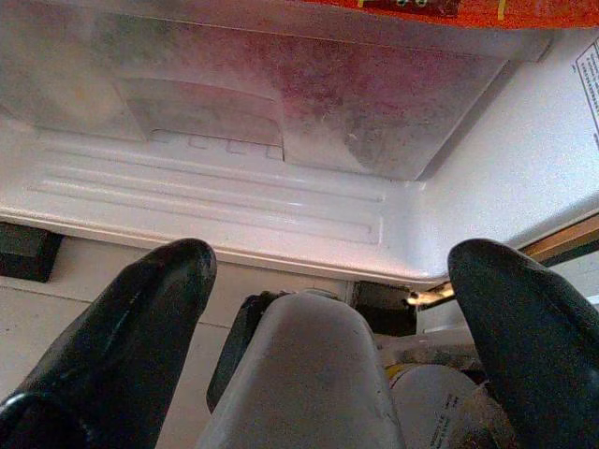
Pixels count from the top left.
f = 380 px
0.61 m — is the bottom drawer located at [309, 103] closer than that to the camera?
yes

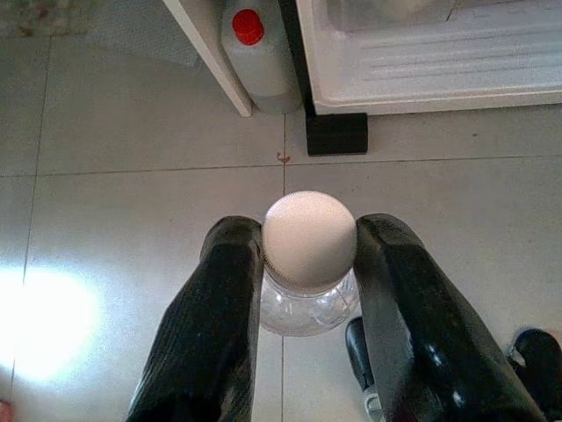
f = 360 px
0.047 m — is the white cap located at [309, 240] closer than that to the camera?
no

